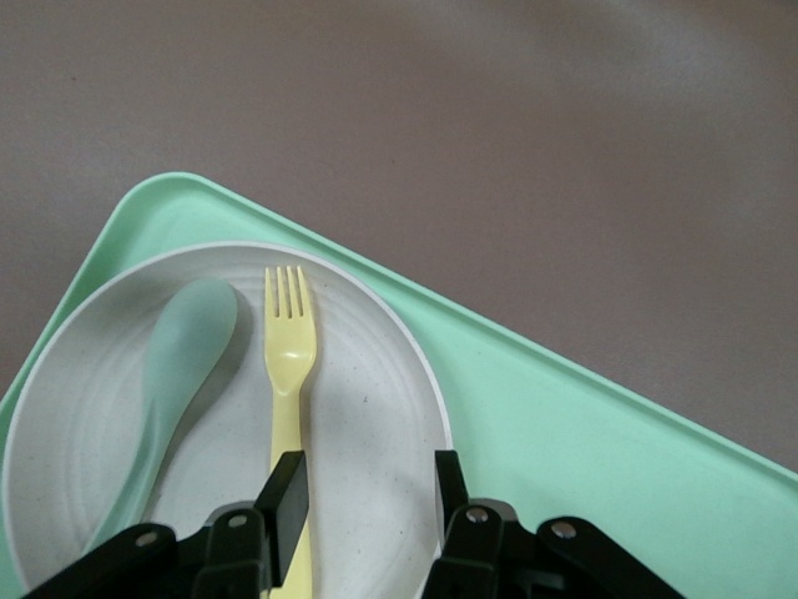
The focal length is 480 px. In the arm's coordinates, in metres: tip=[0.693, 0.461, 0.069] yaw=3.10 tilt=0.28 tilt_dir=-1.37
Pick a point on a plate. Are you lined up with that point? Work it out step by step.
Plate: pixel (375, 421)
Where the gripper would land: (383, 456)
Error right in the picture: about -0.003 m
Error up in the picture: about 0.015 m
Picture right, in the arm's axes = (cos(yaw), sin(yaw)) = (cos(3.10), sin(3.10)) = (-0.999, 0.042)
Picture up, in the arm's axes = (-sin(yaw), cos(yaw)) = (-0.042, -0.999)
Move = error right * picture right + error up * picture up = -0.003 * (-0.999, 0.042) + 0.015 * (-0.042, -0.999) = (0.002, -0.015) m
New position = tip + move = (0.693, 0.461) + (0.002, -0.015) = (0.695, 0.446) m
Distance to move = sqrt(0.002^2 + (-0.015)^2) = 0.015 m
Lined up (within 0.02 m)? 0.015 < 0.02, so yes
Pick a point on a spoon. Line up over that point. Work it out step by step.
Spoon: pixel (192, 336)
Where the gripper would land: (383, 456)
Error right in the picture: about -0.078 m
Error up in the picture: about 0.052 m
Picture right, in the arm's axes = (cos(yaw), sin(yaw)) = (cos(3.10), sin(3.10)) = (-0.999, 0.042)
Picture up, in the arm's axes = (-sin(yaw), cos(yaw)) = (-0.042, -0.999)
Move = error right * picture right + error up * picture up = -0.078 * (-0.999, 0.042) + 0.052 * (-0.042, -0.999) = (0.076, -0.055) m
New position = tip + move = (0.693, 0.461) + (0.076, -0.055) = (0.769, 0.406) m
Distance to move = sqrt(0.076^2 + (-0.055)^2) = 0.094 m
Lined up already (within 0.02 m)? 0.094 >= 0.02, so no
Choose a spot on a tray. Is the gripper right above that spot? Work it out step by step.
Tray: pixel (555, 442)
Where the gripper would land: (383, 456)
Error right in the picture: about 0.078 m
Error up in the picture: about 0.003 m
Picture right, in the arm's axes = (cos(yaw), sin(yaw)) = (cos(3.10), sin(3.10)) = (-0.999, 0.042)
Picture up, in the arm's axes = (-sin(yaw), cos(yaw)) = (-0.042, -0.999)
Move = error right * picture right + error up * picture up = 0.078 * (-0.999, 0.042) + 0.003 * (-0.042, -0.999) = (-0.078, 0.000) m
New position = tip + move = (0.693, 0.461) + (-0.078, 0.000) = (0.615, 0.461) m
Distance to move = sqrt((-0.078)^2 + 0.000^2) = 0.078 m
Lined up (within 0.02 m)? 0.078 >= 0.02, so no
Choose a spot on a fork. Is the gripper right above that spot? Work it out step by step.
Fork: pixel (289, 336)
Where the gripper would land: (383, 456)
Error right in the picture: about -0.039 m
Error up in the picture: about 0.051 m
Picture right, in the arm's axes = (cos(yaw), sin(yaw)) = (cos(3.10), sin(3.10)) = (-0.999, 0.042)
Picture up, in the arm's axes = (-sin(yaw), cos(yaw)) = (-0.042, -0.999)
Move = error right * picture right + error up * picture up = -0.039 * (-0.999, 0.042) + 0.051 * (-0.042, -0.999) = (0.037, -0.053) m
New position = tip + move = (0.693, 0.461) + (0.037, -0.053) = (0.730, 0.408) m
Distance to move = sqrt(0.037^2 + (-0.053)^2) = 0.065 m
Lined up (within 0.02 m)? 0.065 >= 0.02, so no
